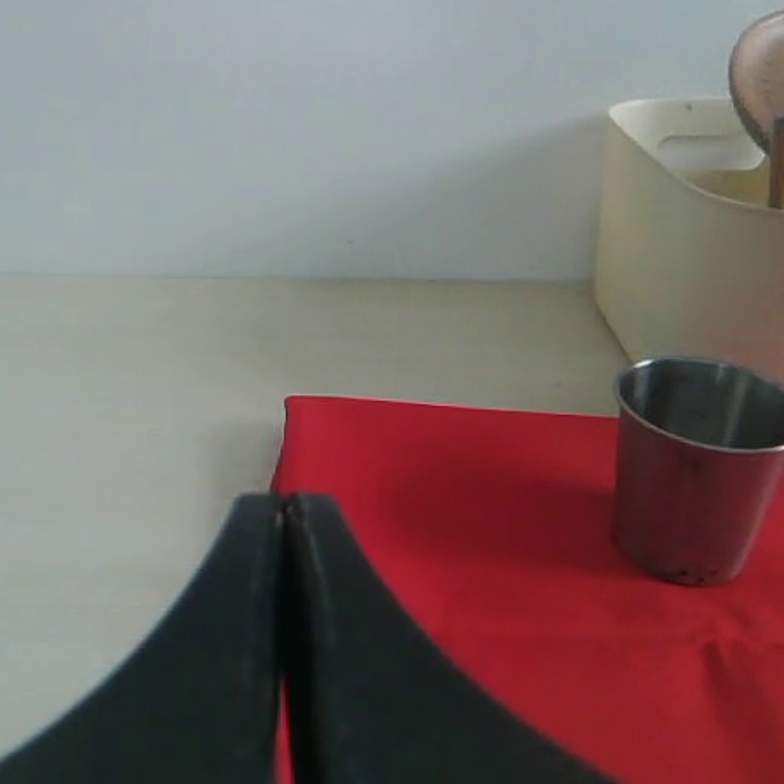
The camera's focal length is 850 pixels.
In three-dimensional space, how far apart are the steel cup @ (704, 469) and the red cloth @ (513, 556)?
approximately 0.089 meters
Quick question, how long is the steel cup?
approximately 0.094 meters
